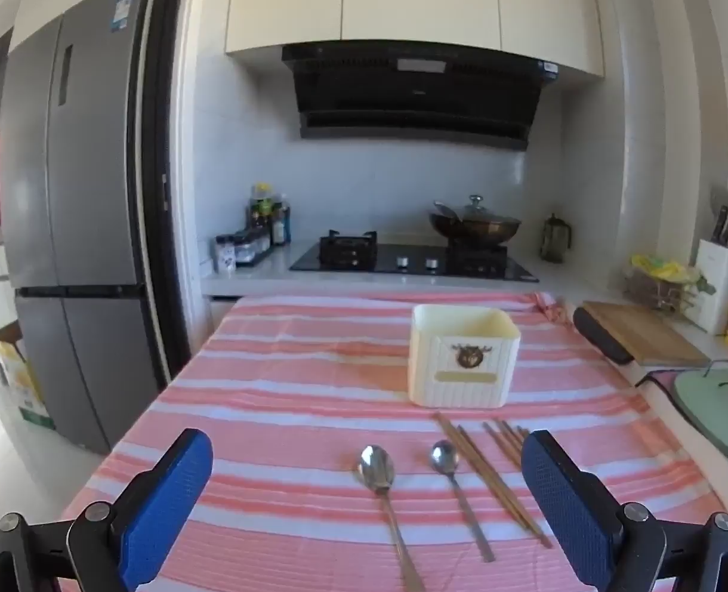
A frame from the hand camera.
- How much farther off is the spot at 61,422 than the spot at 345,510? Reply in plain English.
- It's 33.9 inches farther away.
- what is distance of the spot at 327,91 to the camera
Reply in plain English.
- Close to 46.5 inches.
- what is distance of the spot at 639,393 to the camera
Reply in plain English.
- Roughly 20.8 inches from the viewpoint.
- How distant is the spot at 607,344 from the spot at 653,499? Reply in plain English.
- About 16.2 inches.
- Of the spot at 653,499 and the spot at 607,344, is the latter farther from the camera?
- Yes.
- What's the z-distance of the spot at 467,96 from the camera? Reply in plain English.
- Maybe 45.6 inches.
